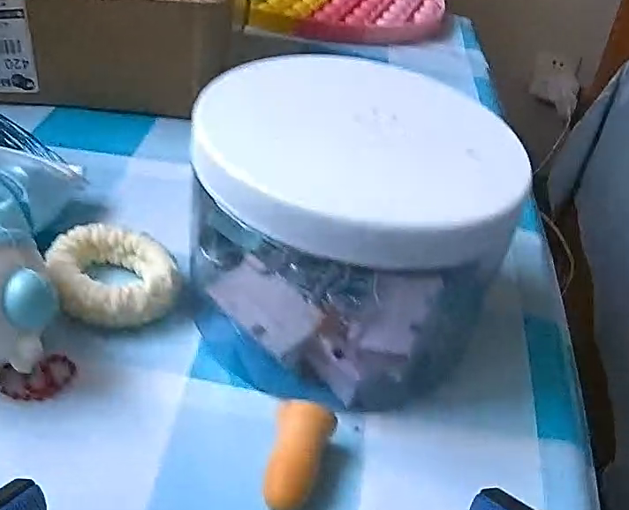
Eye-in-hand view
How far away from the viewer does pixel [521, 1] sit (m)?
1.098
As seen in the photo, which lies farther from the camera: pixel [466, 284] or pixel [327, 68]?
pixel [327, 68]
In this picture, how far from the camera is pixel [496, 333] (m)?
0.226
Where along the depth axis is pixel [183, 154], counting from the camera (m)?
0.284
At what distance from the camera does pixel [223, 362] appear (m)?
0.196
